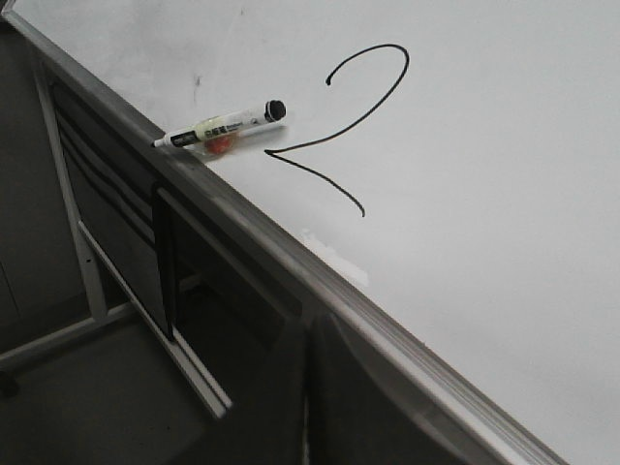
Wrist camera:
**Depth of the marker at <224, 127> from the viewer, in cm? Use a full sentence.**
The range from the camera to the marker at <224, 127> is 36.0 cm.

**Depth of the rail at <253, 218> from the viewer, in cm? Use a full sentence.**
The range from the camera to the rail at <253, 218> is 34.0 cm.

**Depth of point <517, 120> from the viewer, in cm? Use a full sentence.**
The range from the camera to point <517, 120> is 26.8 cm.

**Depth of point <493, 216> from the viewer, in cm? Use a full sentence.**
The range from the camera to point <493, 216> is 25.6 cm.

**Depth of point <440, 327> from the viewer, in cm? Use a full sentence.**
The range from the camera to point <440, 327> is 25.0 cm.

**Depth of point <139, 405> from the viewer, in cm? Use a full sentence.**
The range from the camera to point <139, 405> is 110.5 cm.

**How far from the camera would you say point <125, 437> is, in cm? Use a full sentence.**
The estimated depth of point <125, 437> from the camera is 104.7 cm.

